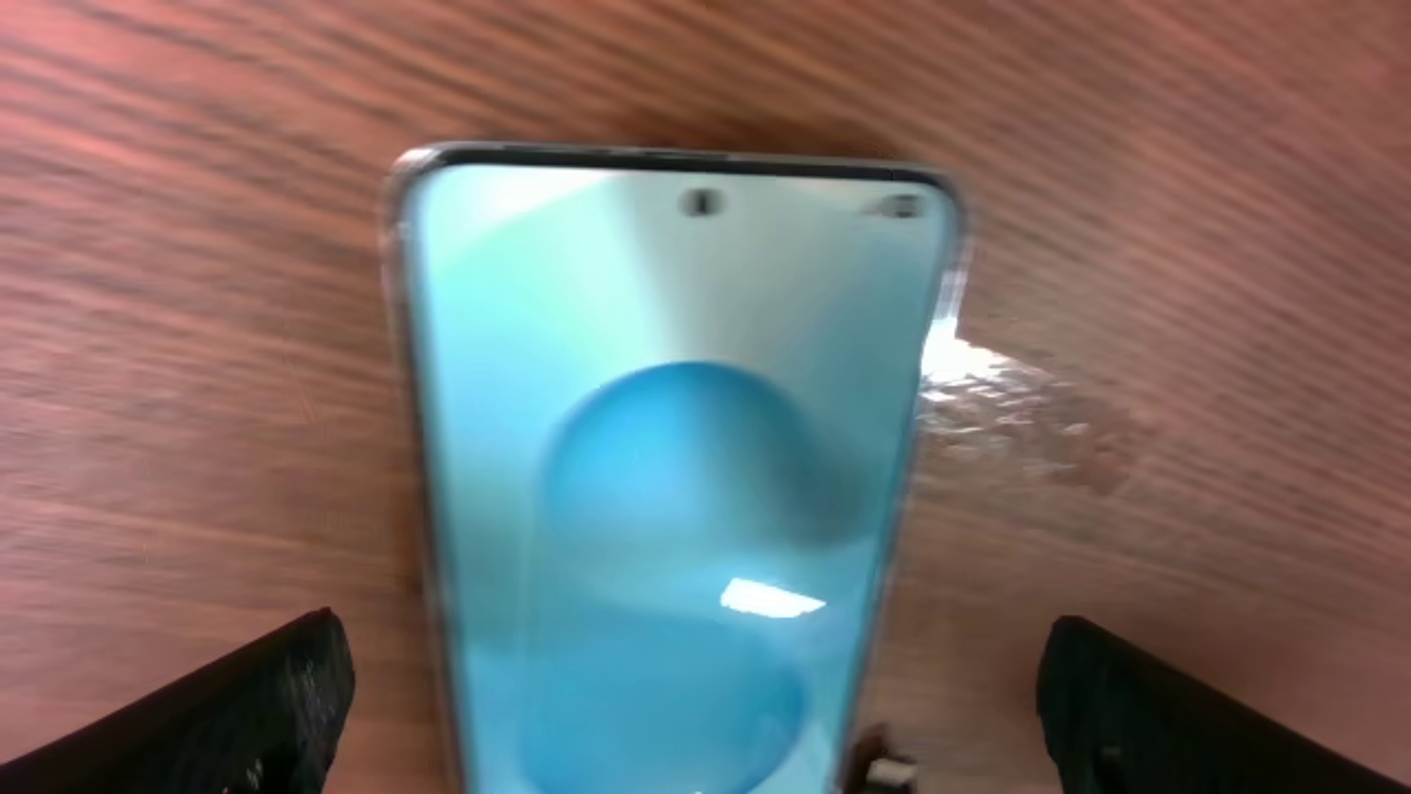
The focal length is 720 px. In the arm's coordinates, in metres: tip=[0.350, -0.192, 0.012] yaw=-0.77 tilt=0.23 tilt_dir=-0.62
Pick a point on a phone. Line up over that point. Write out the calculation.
Phone: at (669, 307)
Spot straight below the gripper: (678, 584)
Error right in the picture ≈ -0.001 m
Error up in the picture ≈ 0.044 m
Picture right, in the arm's axes = (cos(yaw), sin(yaw)) = (cos(-0.77), sin(-0.77)) = (0.718, -0.696)
Picture up, in the arm's axes = (-sin(yaw), cos(yaw)) = (0.696, 0.718)
Move = error right × picture right + error up × picture up = -0.001 × (0.718, -0.696) + 0.044 × (0.696, 0.718) = (0.030, 0.032) m
New position = tip + move = (0.350, -0.192) + (0.030, 0.032) = (0.380, -0.160) m
Distance to move = √(0.030² + 0.032²) = 0.044 m
Already lined up (within 0.02 m)? 0.044 ≥ 0.02, so no
